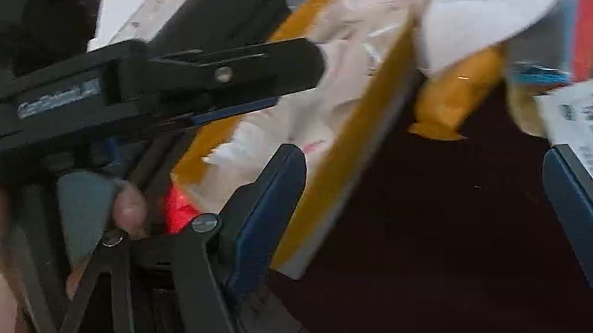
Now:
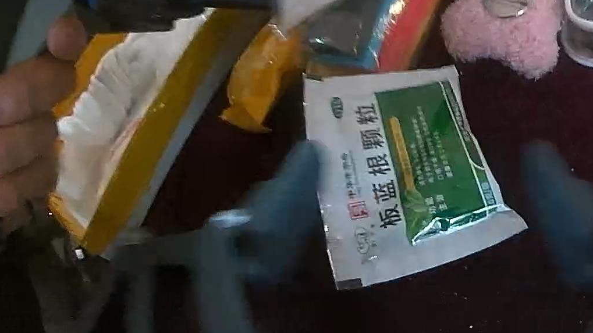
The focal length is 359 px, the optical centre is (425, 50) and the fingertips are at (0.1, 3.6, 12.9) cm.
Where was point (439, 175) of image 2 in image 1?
out of view
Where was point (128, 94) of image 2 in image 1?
[289, 123]
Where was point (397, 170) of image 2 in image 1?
out of view
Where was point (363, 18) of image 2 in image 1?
[554, 42]
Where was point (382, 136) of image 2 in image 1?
out of view
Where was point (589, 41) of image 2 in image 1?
out of view
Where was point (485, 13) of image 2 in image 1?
out of view
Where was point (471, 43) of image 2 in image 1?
out of view
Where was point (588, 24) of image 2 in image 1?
out of view
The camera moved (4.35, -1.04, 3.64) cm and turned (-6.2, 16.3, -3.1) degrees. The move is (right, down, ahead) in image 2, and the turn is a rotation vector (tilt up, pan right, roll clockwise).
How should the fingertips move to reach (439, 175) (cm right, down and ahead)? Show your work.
Same point in image 1: out of view, so can't triangulate
Depth by eye ≈ 12.4 cm
Right of the camera ≈ 0.5 cm
Down from the camera ≈ 4.5 cm
From the fingertips = (right, down, depth) - fingertips = (0.5, 4.5, 12.4) - (0.1, 3.6, 12.9) = (0.4, 0.9, -0.5) cm
Is that point where the fingertips would close? yes
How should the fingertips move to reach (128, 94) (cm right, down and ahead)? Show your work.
Same point in image 1: (289, 123)
Lens distortion: too large to triangulate
Depth by eye ≈ 20.9 cm
Right of the camera ≈ -23.4 cm
Down from the camera ≈ 3.5 cm
From the fingertips = (right, down, depth) - fingertips = (-23.4, 3.5, 20.9) - (0.1, 3.6, 12.9) = (-23.5, -0.1, 8.0) cm
Is that point where the fingertips would close? no
